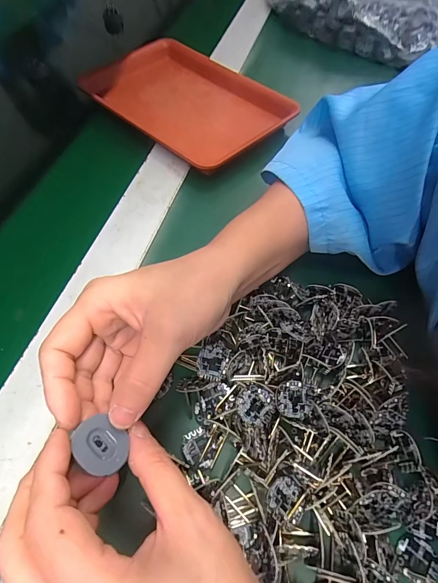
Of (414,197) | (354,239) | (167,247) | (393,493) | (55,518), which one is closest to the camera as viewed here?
(55,518)

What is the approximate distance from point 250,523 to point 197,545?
7.1 centimetres

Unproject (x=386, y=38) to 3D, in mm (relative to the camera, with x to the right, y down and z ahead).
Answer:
(233, -352, 475)

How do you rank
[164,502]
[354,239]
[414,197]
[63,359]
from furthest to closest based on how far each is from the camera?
[354,239]
[414,197]
[63,359]
[164,502]

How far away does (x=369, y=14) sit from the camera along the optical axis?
468mm

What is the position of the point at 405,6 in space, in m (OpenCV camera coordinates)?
(0.260, -0.396, 0.474)

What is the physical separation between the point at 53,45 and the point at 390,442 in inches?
55.35

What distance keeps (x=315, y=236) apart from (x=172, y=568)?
0.21 m

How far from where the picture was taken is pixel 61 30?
43.23 inches

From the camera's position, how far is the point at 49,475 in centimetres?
14.0

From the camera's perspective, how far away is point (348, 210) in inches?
9.90

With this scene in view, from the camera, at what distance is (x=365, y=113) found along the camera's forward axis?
9.45 inches

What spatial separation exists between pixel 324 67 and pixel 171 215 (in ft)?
1.23

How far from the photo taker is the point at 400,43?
1.529 feet

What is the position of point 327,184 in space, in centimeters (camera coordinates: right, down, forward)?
(7.8, -7.7, 24.7)

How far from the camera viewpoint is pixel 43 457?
14.7 cm

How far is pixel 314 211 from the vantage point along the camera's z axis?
0.24 m

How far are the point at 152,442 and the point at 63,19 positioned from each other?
4.582 feet

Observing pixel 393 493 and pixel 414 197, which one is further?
pixel 414 197

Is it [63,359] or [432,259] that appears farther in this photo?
[432,259]

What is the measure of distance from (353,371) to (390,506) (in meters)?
0.08

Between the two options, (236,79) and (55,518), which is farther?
(236,79)

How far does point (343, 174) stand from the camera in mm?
252
